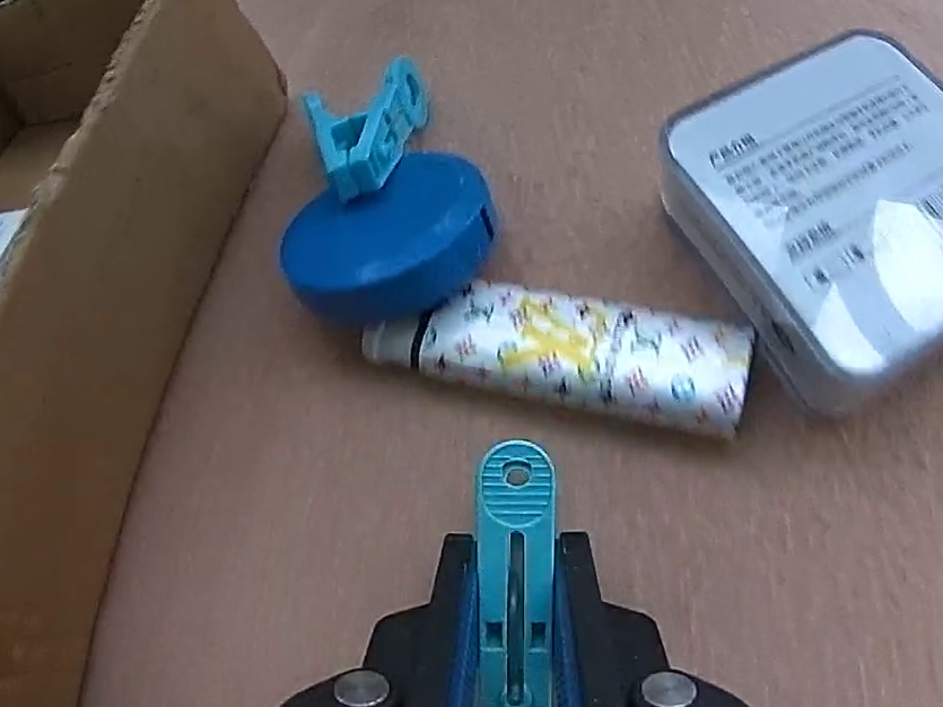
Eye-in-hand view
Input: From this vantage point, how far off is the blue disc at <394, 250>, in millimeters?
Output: 139 millimeters.
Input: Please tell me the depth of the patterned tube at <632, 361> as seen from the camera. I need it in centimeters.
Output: 13.1 centimeters.
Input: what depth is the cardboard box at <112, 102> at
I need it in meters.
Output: 0.122 meters.
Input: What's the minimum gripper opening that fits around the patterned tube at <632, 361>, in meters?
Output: 0.022 meters.
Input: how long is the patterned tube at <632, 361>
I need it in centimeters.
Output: 7.3 centimeters.
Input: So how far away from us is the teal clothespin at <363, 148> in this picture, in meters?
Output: 0.146 meters.
